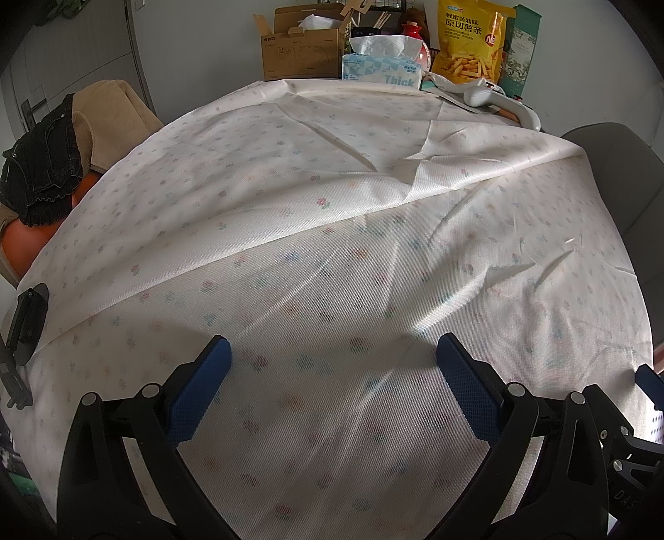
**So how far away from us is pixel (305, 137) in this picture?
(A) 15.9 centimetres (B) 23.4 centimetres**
B

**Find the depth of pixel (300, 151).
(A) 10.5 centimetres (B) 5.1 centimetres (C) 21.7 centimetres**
C

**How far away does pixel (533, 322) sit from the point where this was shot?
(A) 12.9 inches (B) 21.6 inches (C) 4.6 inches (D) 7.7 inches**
C

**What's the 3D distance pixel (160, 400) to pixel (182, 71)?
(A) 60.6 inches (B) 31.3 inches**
A

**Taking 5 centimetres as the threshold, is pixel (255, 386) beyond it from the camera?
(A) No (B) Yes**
B

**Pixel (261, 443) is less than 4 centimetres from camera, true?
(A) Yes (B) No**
B

